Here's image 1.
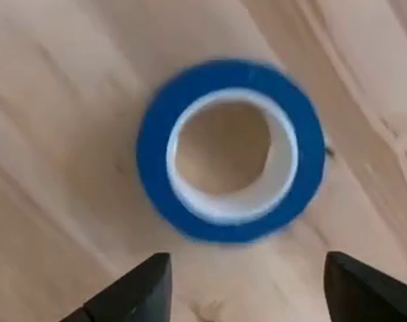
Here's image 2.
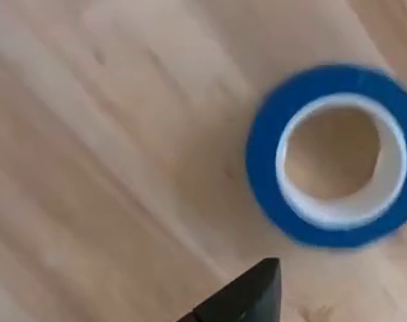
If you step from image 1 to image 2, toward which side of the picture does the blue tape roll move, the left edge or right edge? right edge
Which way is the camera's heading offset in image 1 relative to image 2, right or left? right
